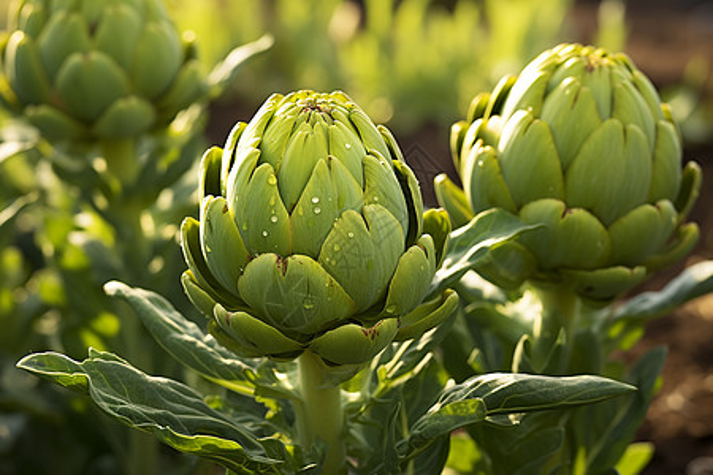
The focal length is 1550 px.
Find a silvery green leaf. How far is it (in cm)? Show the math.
Position in the image: (197, 345)
Edges: (106, 284), (292, 398)
Size in pixels = √((292 − 106)² + (398 − 284)²) = 218 px
Physical size ≈ 8.9 cm
Distance = focal length × physical size / size in pixels = 1550 × 8.9 / 218 = 63.3 cm
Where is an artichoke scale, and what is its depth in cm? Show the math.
Position in the image: (293, 295)
Edges: (243, 274), (349, 315)
Size in pixels = √((349 − 243)² + (315 − 274)²) = 114 px
Physical size ≈ 4.1 cm
Distance = focal length × physical size / size in pixels = 1550 × 4.1 / 114 = 55.7 cm
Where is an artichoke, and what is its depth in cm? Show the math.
Position in the image: (314, 236)
Edges: (257, 113), (371, 357)
Size in pixels = √((371 − 257)² + (357 − 113)²) = 269 px
Physical size ≈ 9.7 cm
Distance = focal length × physical size / size in pixels = 1550 × 9.7 / 269 = 55.9 cm
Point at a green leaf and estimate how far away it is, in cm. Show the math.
Position in the image: (504, 402)
Edges: (400, 442), (631, 387)
Size in pixels = √((631 − 400)² + (442 − 387)²) = 237 px
Physical size ≈ 8.9 cm
Distance = focal length × physical size / size in pixels = 1550 × 8.9 / 237 = 58.2 cm
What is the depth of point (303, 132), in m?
0.551
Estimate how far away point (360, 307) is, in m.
0.567
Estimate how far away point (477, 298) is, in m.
0.710
